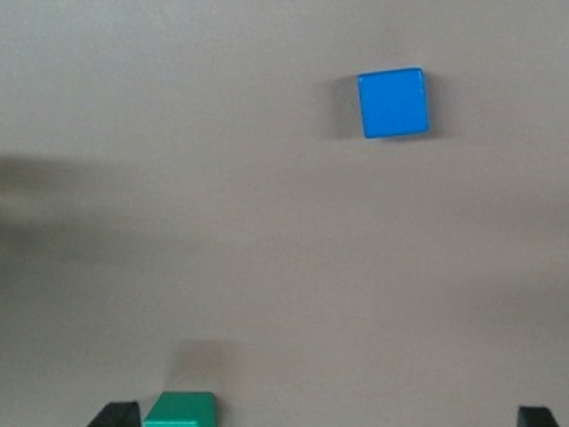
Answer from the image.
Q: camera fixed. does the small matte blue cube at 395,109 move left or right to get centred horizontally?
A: left
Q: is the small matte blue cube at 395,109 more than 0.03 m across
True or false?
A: true
